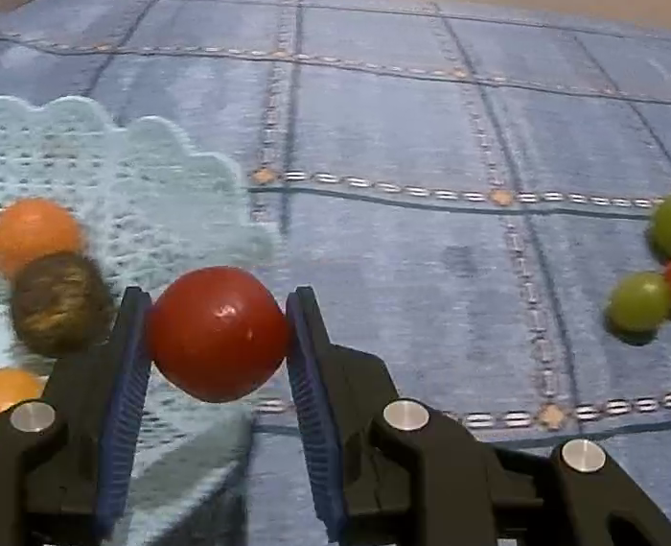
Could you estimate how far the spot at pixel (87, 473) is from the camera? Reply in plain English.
That's 2.7 in.

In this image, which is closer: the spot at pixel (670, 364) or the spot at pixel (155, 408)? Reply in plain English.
The spot at pixel (155, 408) is closer to the camera.

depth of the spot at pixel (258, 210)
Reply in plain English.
Depth: 10.9 in.

